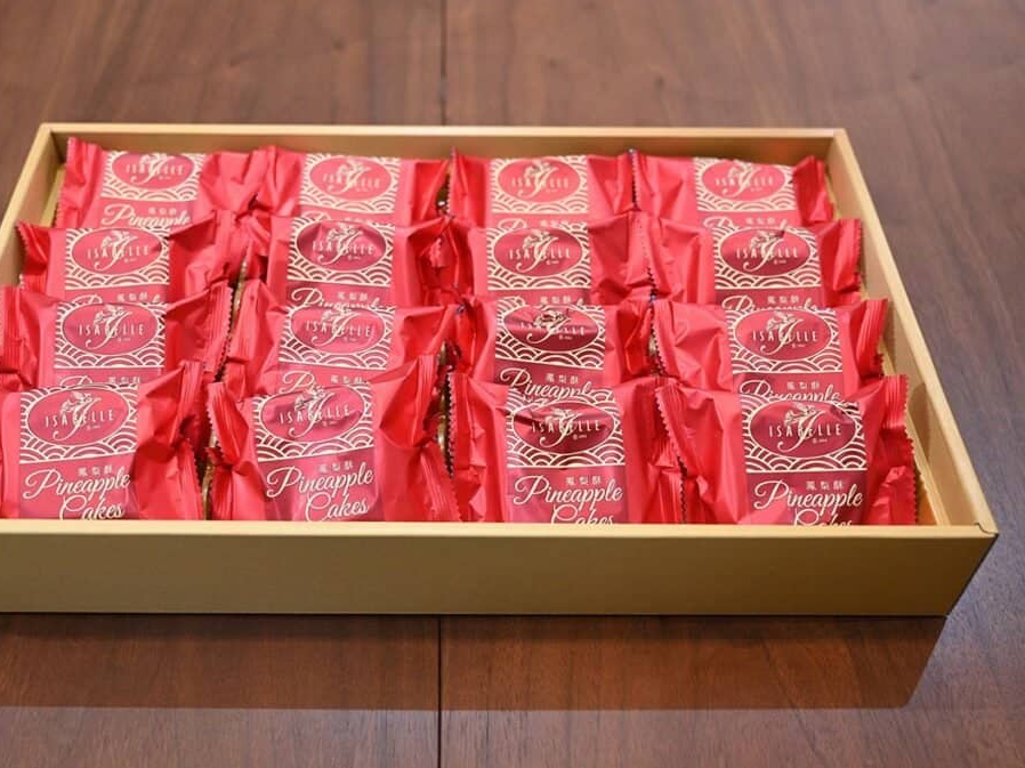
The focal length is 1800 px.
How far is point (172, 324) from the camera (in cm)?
63.8
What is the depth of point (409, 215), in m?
0.687
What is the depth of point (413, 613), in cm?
58.8
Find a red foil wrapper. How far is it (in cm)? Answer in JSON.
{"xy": [795, 458], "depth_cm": 59.3}
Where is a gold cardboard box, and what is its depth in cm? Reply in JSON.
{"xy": [437, 548], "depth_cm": 55.6}
